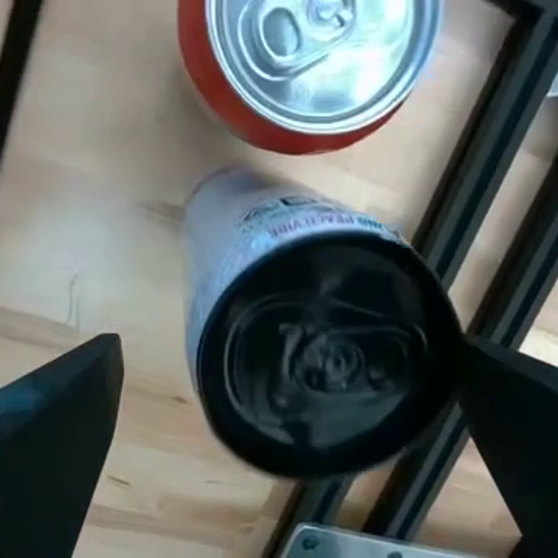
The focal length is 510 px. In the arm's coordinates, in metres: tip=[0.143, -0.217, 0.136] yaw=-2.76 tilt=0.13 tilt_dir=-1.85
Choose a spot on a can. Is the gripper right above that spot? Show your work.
Can: at (304, 67)
Spot straight below the gripper: (300, 361)
Offset right in the picture ≈ 0.003 m
Offset up in the picture ≈ 0.062 m
Picture right, in the arm's axes = (cos(yaw), sin(yaw)) = (cos(-2.76), sin(-2.76)) = (-0.928, -0.372)
Picture up, in the arm's axes = (-sin(yaw), cos(yaw)) = (0.372, -0.928)
Move = offset right × picture right + offset up × picture up = 0.003 × (-0.928, -0.372) + 0.062 × (0.372, -0.928) = (0.020, -0.059) m
Target = tip + move = (0.143, -0.217) + (0.020, -0.059) = (0.163, -0.276) m
Length of the move = √(0.020² + (-0.059)²) = 0.062 m
Lined up (within 0.02 m)? 0.062 ≥ 0.02, so no
